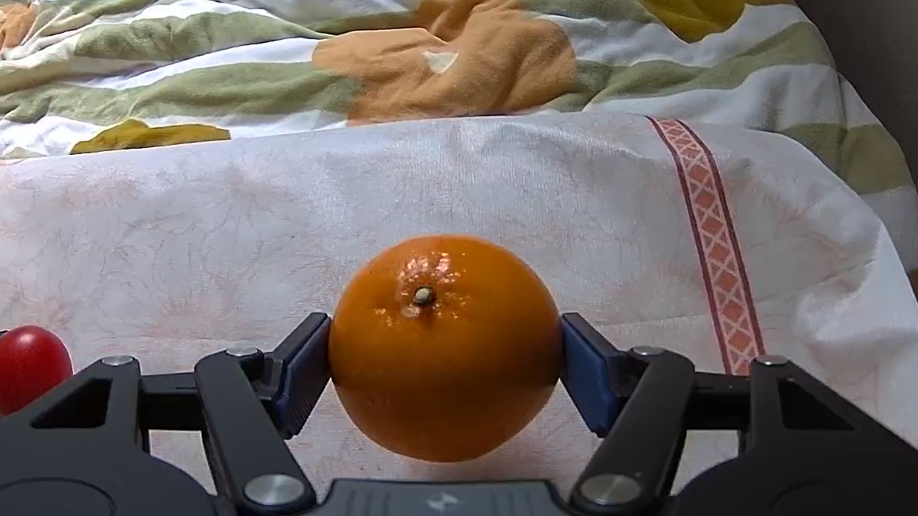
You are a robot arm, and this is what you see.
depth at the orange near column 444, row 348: 11.4 cm
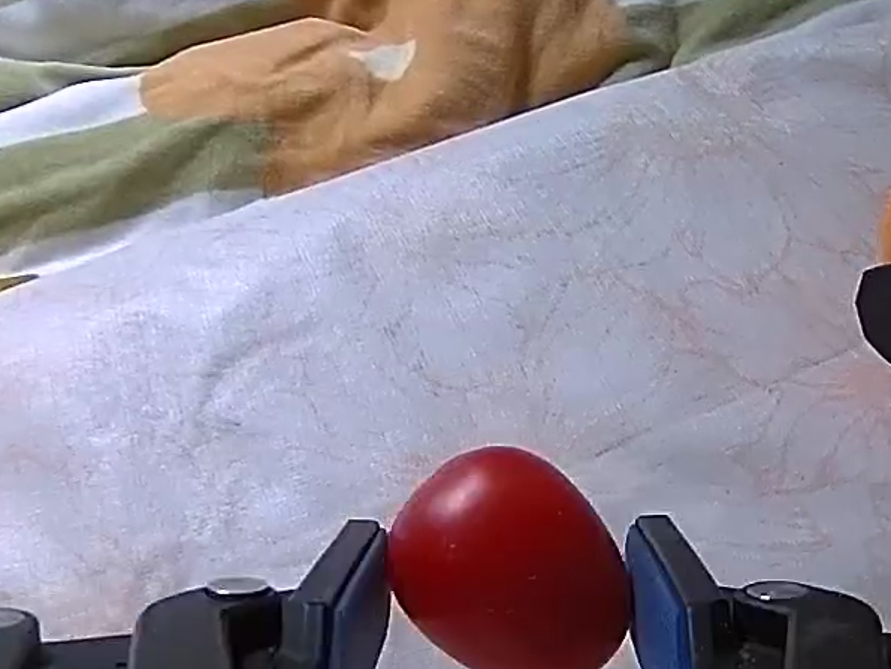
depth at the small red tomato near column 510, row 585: 13.6 cm
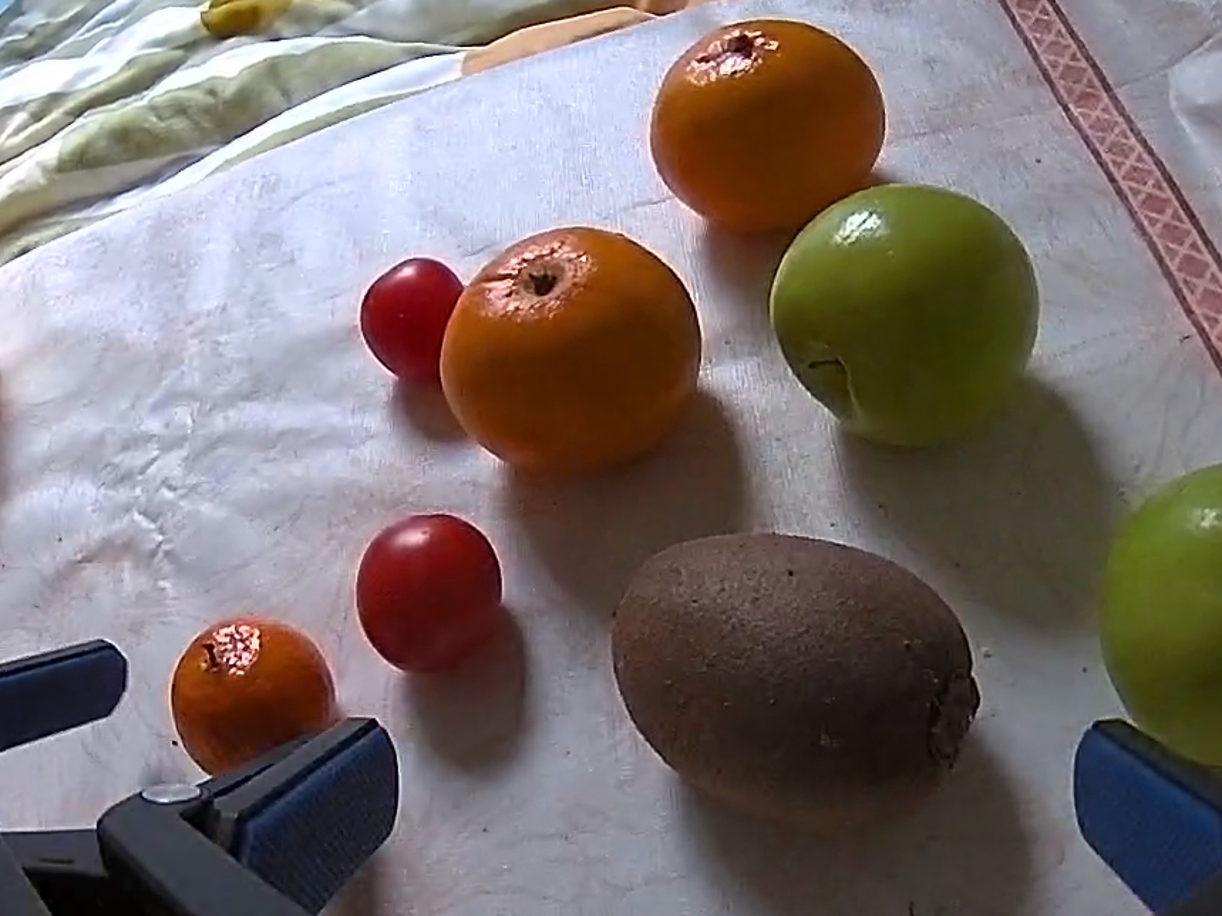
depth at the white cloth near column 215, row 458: 28.1 cm
